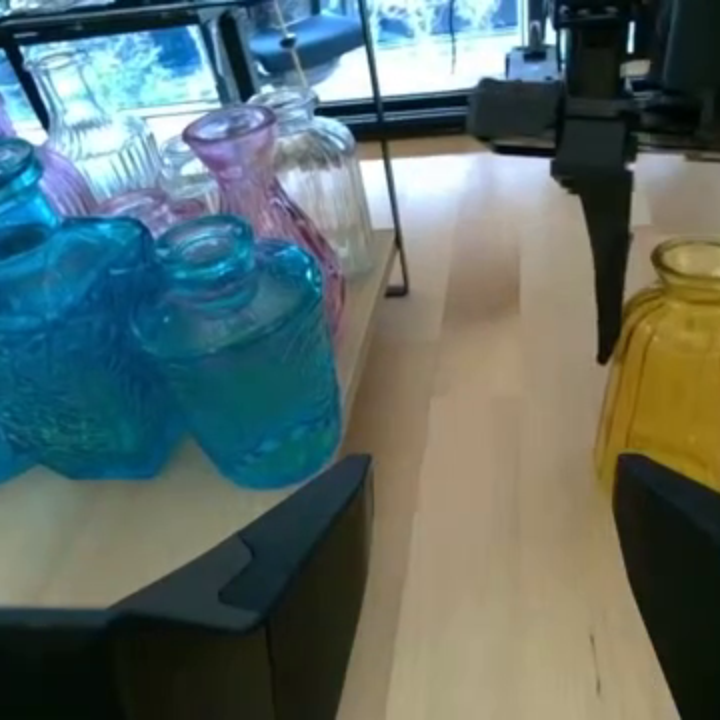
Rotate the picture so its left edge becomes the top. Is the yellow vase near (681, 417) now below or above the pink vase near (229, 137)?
below
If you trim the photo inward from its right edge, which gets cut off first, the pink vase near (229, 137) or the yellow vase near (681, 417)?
the yellow vase
